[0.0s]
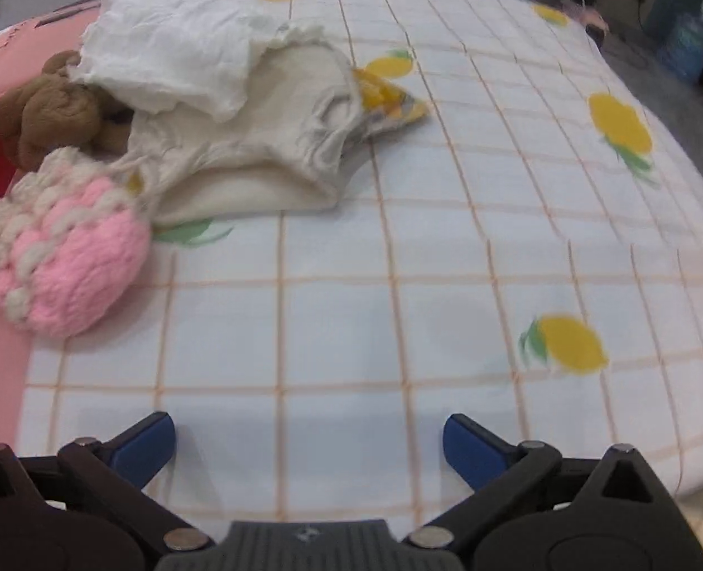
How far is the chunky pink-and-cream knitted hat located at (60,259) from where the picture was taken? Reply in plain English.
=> Close to 13.5 cm.
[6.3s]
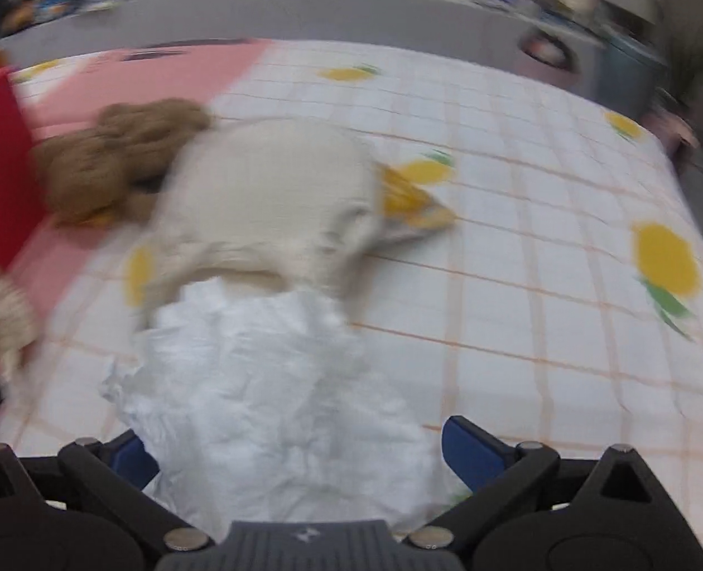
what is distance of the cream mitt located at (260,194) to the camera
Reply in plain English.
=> 21.1 cm from the camera.
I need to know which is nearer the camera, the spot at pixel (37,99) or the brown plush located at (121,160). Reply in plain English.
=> Closer: the brown plush located at (121,160)
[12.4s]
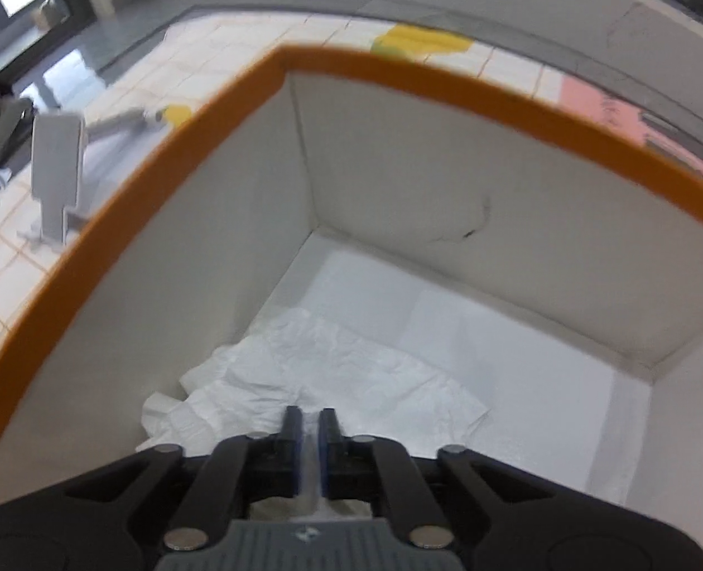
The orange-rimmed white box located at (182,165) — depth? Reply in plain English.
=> I'd say 12.0 cm.
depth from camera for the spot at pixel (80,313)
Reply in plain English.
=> About 10.2 cm from the camera.
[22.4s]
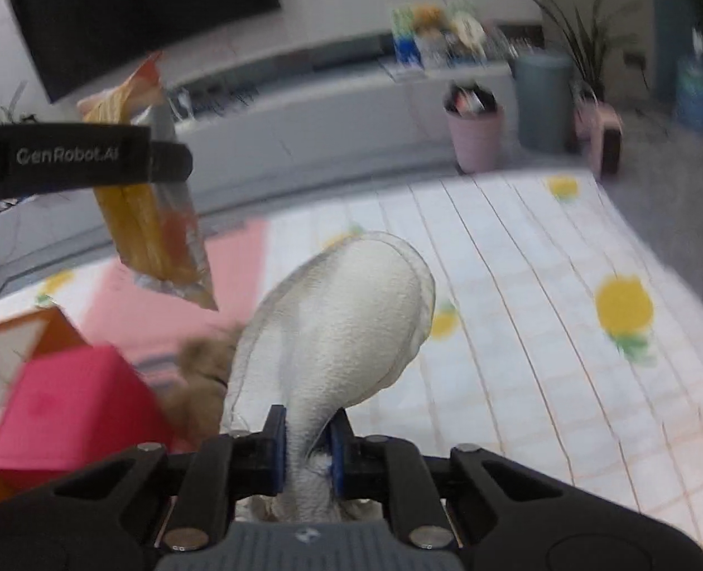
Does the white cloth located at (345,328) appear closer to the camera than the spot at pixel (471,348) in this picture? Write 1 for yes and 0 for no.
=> 1
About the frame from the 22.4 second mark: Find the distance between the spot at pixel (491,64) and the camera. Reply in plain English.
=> Roughly 149.9 cm.
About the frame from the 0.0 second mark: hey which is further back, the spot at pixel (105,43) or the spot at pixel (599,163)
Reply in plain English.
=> The spot at pixel (599,163), I'd say.
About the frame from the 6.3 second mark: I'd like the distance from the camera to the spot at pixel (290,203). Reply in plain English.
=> It's 20.6 cm away.
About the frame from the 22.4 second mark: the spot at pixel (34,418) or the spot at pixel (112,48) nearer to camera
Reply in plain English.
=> Closer: the spot at pixel (34,418)
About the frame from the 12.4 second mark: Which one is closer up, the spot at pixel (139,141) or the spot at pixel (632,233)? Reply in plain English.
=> Should be the spot at pixel (632,233).
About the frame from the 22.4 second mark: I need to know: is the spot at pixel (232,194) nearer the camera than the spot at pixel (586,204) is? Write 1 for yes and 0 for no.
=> 0
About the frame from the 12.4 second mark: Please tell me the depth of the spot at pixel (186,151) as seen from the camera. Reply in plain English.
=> 11.8 cm.
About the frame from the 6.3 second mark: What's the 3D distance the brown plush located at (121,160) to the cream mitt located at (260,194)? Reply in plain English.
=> Just about 9.5 cm.
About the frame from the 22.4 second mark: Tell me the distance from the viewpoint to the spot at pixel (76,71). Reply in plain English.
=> It's about 140.3 cm away.
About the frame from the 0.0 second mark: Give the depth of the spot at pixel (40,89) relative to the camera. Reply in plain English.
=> I'd say 16.5 cm.
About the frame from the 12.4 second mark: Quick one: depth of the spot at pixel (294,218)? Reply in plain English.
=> 19.3 cm or so.
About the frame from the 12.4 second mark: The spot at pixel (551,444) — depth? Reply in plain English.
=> Approximately 16.1 cm.
